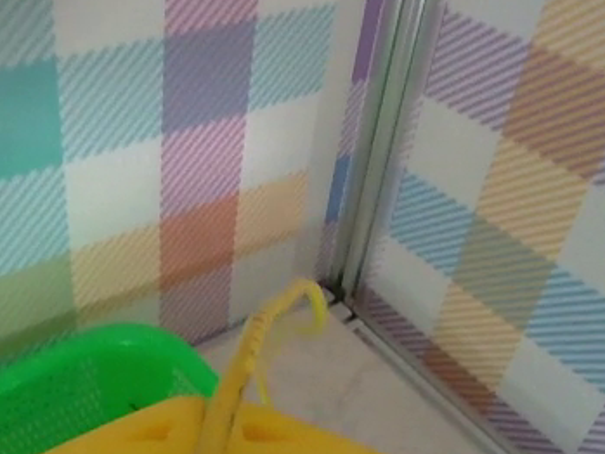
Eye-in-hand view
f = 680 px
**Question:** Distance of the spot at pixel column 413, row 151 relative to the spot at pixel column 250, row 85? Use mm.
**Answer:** 213 mm

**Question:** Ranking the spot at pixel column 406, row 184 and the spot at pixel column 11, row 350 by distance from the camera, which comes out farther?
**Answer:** The spot at pixel column 406, row 184

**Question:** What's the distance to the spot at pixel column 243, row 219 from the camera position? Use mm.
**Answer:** 681 mm

